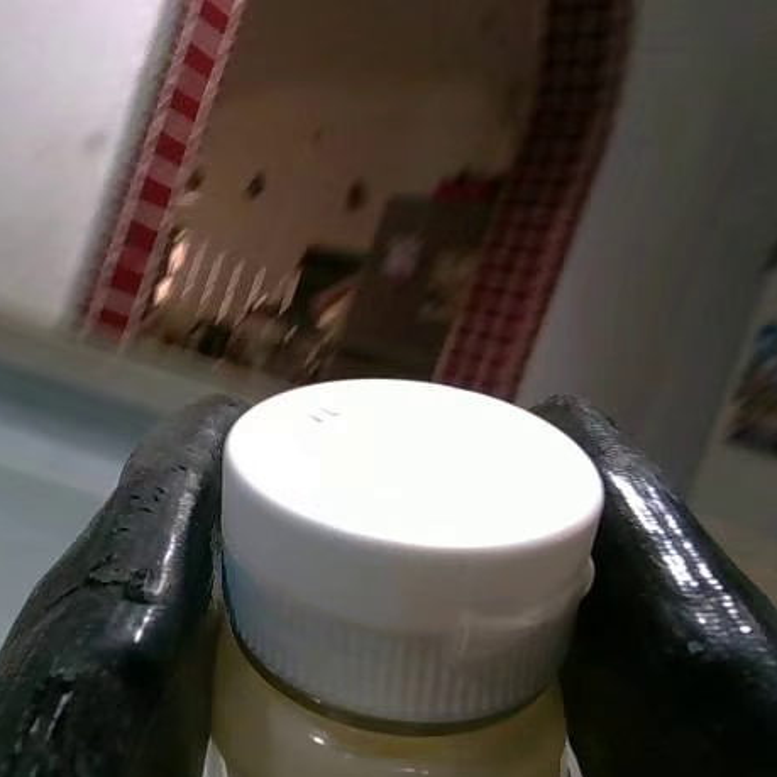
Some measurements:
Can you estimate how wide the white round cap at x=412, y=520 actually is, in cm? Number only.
3.3

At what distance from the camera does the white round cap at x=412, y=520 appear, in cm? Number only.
5.7

